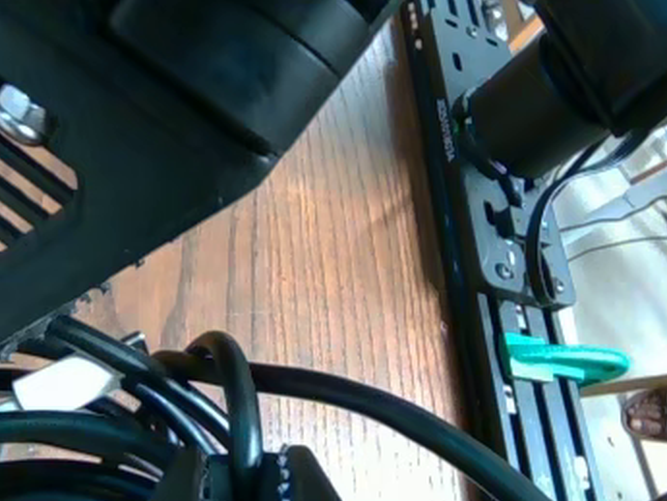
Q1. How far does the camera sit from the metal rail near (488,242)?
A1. About 13.4 in

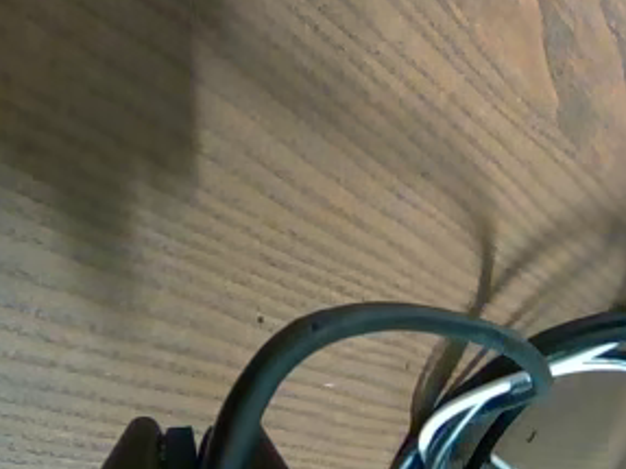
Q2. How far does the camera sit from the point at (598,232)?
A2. About 9.3 in

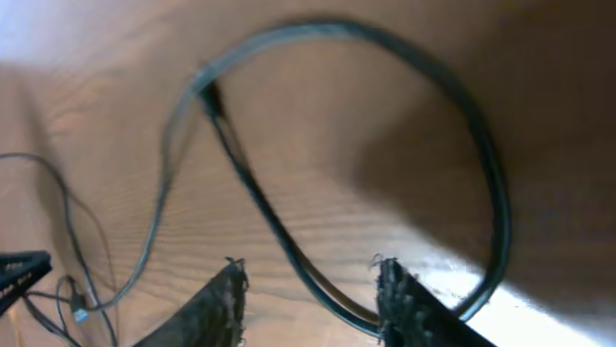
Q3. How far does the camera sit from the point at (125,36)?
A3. About 9.3 in

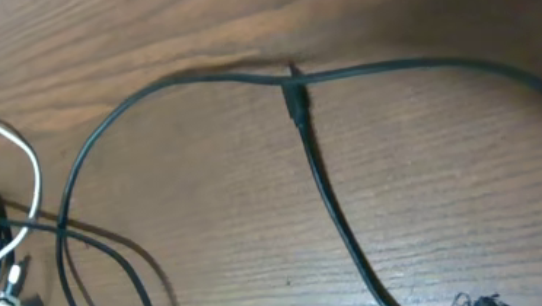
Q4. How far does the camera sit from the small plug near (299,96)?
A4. About 10.1 in

